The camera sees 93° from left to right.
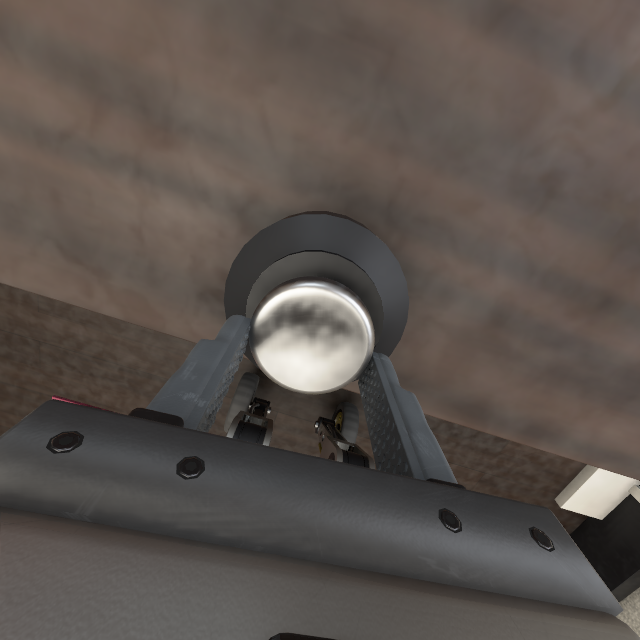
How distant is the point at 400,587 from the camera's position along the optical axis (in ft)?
0.149

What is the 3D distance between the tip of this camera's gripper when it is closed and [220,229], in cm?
10.6

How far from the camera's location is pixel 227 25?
0.158 meters

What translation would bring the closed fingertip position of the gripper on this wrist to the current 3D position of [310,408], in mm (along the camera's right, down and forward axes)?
(-30, 325, 1013)

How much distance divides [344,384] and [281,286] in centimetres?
5.7

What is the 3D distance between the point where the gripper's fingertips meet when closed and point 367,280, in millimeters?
48

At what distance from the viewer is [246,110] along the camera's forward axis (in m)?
0.172

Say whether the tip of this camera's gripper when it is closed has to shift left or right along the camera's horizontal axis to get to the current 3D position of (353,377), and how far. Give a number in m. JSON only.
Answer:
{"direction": "right", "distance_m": 0.023}

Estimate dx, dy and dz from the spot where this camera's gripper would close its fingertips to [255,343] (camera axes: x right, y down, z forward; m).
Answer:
(-0.024, -0.005, -0.010)

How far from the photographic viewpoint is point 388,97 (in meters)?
0.167

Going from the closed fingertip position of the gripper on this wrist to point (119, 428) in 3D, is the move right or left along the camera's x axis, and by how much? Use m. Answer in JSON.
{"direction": "left", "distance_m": 0.031}

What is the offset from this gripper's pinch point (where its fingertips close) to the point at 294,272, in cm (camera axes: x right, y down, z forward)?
(-0.7, -4.1, 0.4)

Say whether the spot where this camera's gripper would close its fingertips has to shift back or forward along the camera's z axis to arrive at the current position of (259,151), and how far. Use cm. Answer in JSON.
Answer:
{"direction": "forward", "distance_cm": 2.8}

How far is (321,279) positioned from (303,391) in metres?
0.057

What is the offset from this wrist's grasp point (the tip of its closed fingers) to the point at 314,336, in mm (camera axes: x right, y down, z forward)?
(4, -8, -13)

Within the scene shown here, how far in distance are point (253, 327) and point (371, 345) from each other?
0.181ft

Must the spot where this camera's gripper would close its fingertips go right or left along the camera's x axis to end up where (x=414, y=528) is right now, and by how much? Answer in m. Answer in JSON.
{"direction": "right", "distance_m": 0.024}

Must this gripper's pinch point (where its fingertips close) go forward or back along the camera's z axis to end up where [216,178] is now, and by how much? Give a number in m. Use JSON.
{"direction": "forward", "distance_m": 0.035}

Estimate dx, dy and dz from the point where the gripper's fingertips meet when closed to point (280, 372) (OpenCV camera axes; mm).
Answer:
(-13, 10, -5)

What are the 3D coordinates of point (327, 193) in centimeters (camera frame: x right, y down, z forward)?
(0.5, -7.8, 18.7)
